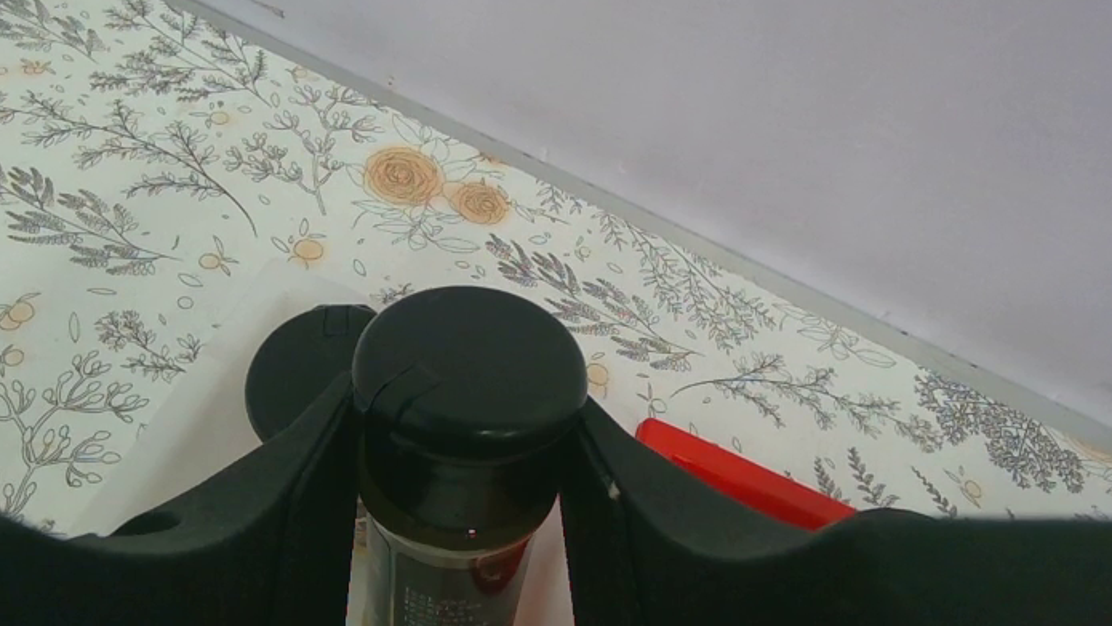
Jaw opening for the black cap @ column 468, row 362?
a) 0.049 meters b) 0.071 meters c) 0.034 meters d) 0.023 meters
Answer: c
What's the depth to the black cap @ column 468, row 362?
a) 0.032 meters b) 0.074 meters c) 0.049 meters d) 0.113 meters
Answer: d
